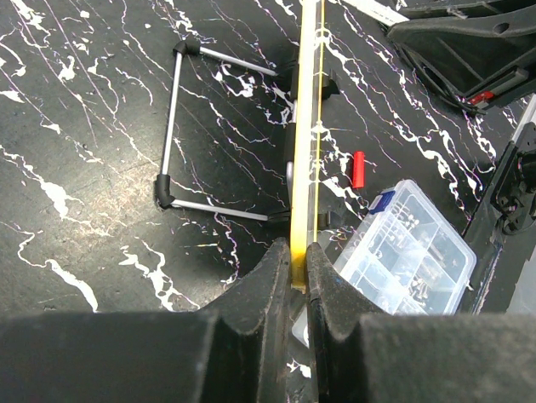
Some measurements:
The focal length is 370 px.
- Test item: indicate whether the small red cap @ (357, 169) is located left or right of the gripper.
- right
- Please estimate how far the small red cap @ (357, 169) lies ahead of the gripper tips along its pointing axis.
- 20.4 cm
